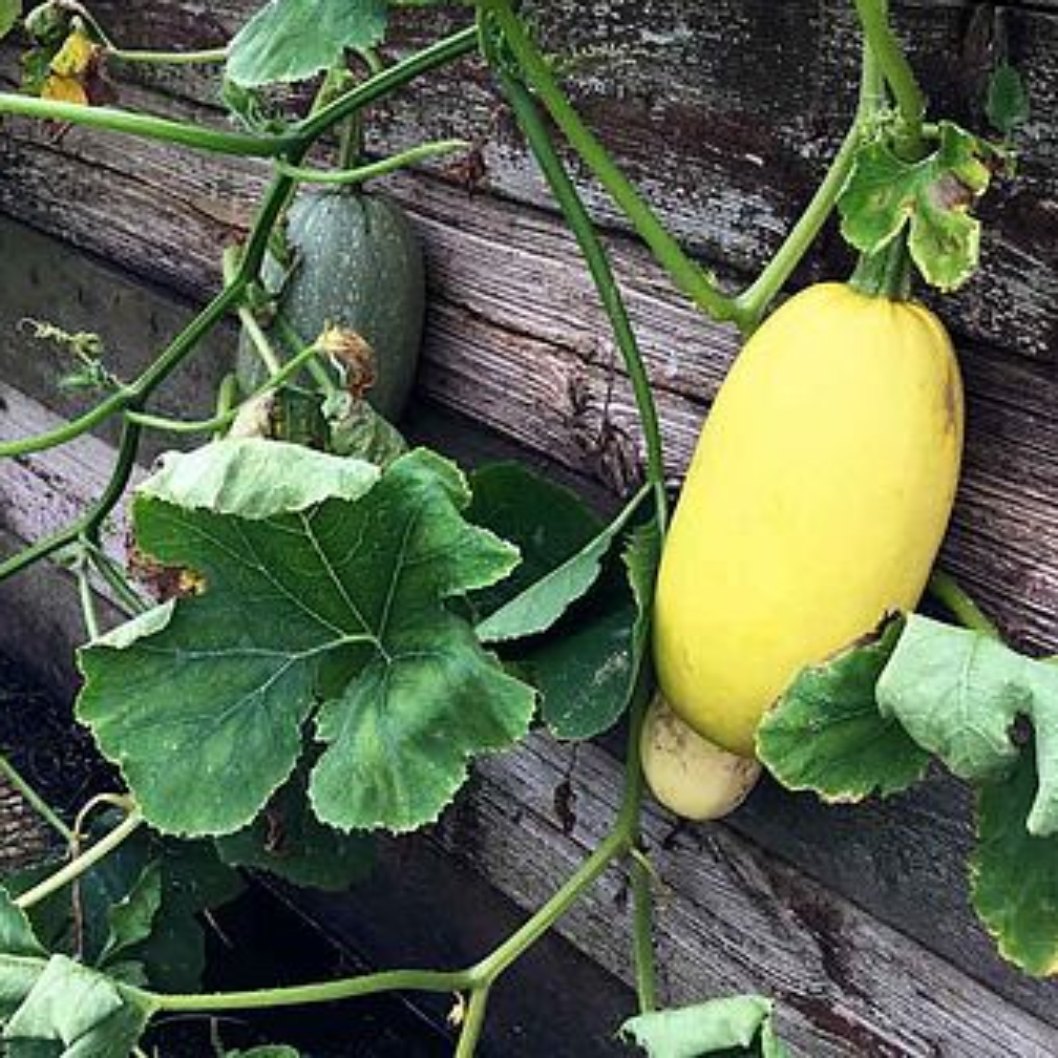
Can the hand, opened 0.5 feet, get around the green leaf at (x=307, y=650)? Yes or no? No
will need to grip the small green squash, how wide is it The small green squash has a width of 0.4 feet.
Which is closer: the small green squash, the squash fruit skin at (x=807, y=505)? Comparing the small green squash with the squash fruit skin at (x=807, y=505), the nearer to the camera is the squash fruit skin.
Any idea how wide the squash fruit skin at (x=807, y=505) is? The squash fruit skin at (x=807, y=505) is approximately 0.4 feet in width.
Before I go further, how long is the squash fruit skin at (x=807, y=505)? Based on the photo, the length of the squash fruit skin at (x=807, y=505) is estimated at 0.7 feet.
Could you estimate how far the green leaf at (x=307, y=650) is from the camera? The depth of the green leaf at (x=307, y=650) is 4.8 feet.
